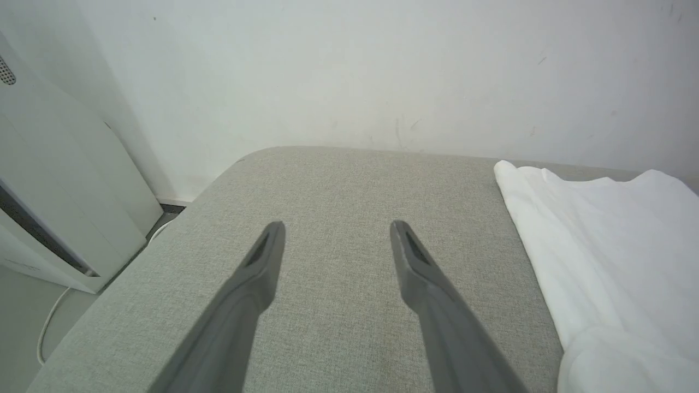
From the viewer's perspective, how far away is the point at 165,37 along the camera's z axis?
528mm

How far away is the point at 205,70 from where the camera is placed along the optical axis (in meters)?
0.555

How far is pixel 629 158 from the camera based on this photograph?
0.472m

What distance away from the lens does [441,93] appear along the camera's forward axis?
49.1cm

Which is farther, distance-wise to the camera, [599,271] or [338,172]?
[338,172]

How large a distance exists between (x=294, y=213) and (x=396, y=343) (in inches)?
7.33

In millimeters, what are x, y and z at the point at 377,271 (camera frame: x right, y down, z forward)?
(28, 75, 245)

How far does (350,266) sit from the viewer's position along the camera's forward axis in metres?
0.253

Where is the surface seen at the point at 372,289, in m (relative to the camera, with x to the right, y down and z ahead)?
(0.022, 0.087, 0.231)

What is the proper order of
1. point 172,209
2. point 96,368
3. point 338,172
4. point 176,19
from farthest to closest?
point 172,209 > point 176,19 > point 338,172 > point 96,368

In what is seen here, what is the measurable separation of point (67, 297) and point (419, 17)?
949 millimetres

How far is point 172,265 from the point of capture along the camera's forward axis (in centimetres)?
26.9

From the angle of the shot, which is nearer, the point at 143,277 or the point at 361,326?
the point at 361,326

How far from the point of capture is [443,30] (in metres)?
0.431

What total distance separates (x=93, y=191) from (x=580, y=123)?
1.015 meters

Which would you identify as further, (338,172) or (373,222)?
(338,172)

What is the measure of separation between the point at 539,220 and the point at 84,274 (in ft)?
2.804

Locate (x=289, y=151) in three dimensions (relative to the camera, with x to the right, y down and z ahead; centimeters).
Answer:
(-10.2, -6.6, 47.0)

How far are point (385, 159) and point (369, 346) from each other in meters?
0.275

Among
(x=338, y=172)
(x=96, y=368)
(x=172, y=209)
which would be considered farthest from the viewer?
(x=172, y=209)

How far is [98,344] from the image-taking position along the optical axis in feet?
0.670

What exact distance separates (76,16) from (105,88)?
0.157 metres

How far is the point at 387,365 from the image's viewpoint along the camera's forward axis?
185 mm
